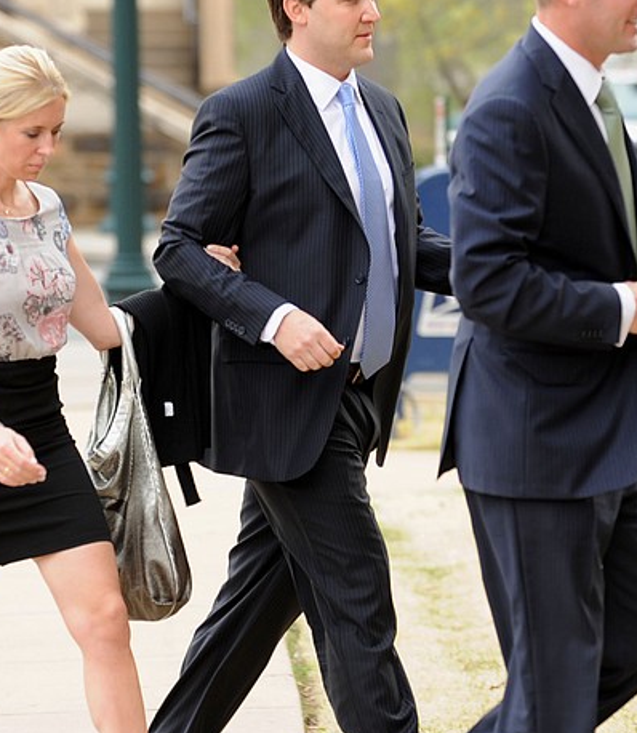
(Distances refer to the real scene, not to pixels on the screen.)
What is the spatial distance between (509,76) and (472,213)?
0.27 meters

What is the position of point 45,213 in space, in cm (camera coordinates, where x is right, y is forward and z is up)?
(-57, 903, 32)

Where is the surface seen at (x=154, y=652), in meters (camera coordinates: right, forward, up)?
(-0.52, 13.52, -0.90)

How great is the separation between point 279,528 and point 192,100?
47.4 meters

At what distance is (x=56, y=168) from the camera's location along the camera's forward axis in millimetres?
53592

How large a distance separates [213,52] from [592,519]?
52.2 m

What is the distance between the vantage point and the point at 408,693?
901 centimetres

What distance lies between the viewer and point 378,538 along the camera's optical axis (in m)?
9.03

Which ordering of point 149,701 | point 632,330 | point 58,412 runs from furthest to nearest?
point 149,701 > point 58,412 > point 632,330

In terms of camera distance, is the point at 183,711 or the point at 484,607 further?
the point at 484,607

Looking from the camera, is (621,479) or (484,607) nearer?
(621,479)

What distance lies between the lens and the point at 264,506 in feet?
30.3

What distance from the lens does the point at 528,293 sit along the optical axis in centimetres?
760

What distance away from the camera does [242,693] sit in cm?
965

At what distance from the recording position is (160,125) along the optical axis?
52705 mm

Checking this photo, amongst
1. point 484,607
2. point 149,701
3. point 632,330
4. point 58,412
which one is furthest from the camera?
point 484,607

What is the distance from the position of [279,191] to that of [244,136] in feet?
0.44

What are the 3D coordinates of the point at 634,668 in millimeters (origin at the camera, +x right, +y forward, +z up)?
(605, 8230, -577)

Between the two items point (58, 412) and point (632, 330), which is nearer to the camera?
point (632, 330)

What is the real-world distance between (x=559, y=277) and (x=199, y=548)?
348 inches

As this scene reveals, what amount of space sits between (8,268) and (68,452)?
46 cm

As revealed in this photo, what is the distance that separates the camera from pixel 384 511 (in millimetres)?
17964

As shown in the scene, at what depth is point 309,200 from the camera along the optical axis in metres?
8.96
